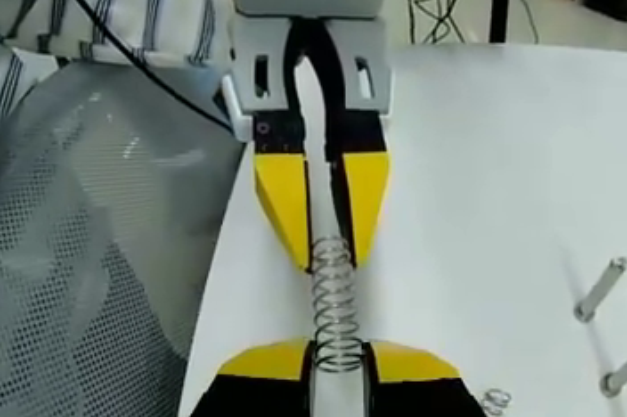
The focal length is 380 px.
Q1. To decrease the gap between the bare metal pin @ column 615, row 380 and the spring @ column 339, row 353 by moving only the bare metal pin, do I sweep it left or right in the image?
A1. left

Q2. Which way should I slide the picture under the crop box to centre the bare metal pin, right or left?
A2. left

